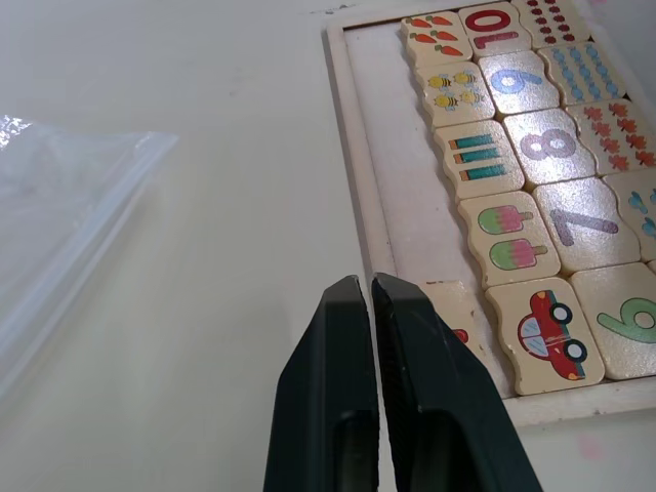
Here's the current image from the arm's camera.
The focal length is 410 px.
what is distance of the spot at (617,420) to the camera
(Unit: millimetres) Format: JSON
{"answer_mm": 121}

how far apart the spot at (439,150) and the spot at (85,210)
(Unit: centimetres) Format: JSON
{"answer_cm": 15.0}

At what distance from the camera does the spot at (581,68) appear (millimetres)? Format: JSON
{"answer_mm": 179}

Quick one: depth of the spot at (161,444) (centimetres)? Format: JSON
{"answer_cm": 13.0}

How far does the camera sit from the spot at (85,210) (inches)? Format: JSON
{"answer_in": 6.6}

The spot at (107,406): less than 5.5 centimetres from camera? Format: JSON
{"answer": false}

